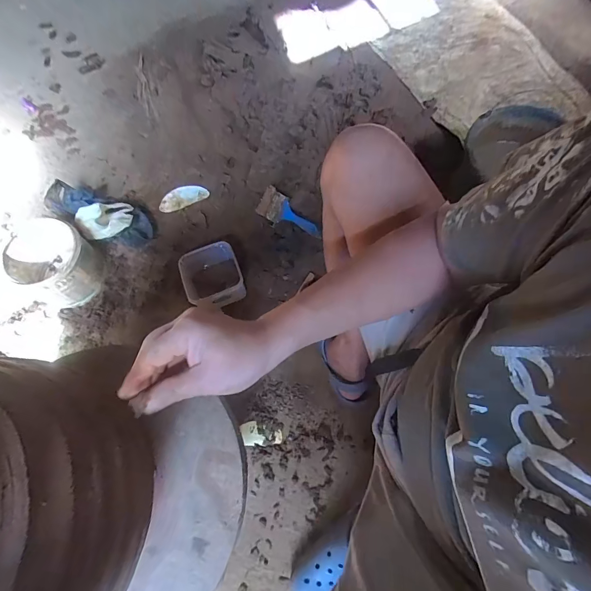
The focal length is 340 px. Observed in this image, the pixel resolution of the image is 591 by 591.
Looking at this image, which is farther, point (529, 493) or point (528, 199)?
point (528, 199)

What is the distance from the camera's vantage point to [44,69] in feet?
3.70

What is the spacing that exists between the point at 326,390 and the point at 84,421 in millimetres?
535

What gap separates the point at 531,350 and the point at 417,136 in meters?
0.89

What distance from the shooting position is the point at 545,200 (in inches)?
9.19

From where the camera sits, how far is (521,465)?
23.5 centimetres

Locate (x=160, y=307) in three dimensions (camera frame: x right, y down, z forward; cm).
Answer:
(-33.2, 2.9, 83.4)

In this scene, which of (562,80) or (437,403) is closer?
(437,403)

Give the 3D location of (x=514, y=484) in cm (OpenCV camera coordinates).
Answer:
(15.0, 12.9, 23.1)

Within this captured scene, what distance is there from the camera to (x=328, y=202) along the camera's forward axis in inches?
20.71

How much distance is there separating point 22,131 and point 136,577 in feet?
4.02

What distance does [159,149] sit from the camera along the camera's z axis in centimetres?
100.8

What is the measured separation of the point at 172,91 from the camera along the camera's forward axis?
1.09 m

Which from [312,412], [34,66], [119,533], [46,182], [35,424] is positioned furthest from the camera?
[34,66]

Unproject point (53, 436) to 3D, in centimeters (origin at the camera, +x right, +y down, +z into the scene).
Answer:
(-18.2, 10.6, 25.4)

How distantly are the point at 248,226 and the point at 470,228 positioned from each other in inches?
25.69

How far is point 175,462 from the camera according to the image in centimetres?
47.3

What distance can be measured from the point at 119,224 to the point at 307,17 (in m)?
0.88

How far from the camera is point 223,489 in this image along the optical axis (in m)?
0.46

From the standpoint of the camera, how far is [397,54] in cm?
110.7

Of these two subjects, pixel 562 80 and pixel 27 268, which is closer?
pixel 27 268

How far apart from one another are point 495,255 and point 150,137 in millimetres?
1057

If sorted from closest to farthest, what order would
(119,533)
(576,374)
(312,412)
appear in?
(576,374) < (119,533) < (312,412)
